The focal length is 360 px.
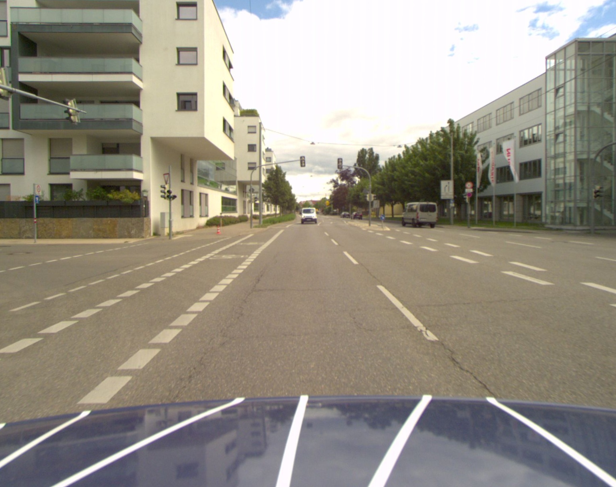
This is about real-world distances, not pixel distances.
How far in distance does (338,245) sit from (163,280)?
24.3ft

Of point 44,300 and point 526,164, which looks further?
point 526,164

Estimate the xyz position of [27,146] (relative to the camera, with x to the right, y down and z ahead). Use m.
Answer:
(-17.51, -6.05, 22.08)

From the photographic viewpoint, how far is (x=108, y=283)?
8867 millimetres

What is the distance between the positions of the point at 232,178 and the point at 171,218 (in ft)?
110

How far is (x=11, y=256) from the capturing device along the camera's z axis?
14.4 meters

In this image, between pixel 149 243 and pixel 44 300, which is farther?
pixel 149 243

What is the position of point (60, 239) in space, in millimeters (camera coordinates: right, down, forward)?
(-14790, -278, 21598)

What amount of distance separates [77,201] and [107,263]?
11679 millimetres

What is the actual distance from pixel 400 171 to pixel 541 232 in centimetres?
3523

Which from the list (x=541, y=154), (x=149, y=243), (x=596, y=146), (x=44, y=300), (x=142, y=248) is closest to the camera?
(x=44, y=300)

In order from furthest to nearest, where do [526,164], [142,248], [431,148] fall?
[431,148], [526,164], [142,248]

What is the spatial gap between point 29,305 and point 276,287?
15.7 feet

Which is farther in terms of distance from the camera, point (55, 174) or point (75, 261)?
point (55, 174)

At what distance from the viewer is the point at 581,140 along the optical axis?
28344 mm

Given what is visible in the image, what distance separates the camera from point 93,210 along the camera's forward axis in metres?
21.5

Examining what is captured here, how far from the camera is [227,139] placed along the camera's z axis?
29.2 meters

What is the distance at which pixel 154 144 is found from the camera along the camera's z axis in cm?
2276

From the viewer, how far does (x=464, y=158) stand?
39793 millimetres

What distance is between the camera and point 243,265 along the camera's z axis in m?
11.3

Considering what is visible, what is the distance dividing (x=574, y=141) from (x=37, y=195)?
127 ft

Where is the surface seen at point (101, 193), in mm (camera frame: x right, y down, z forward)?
(-13845, -3357, 24070)

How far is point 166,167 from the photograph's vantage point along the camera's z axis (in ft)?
81.6
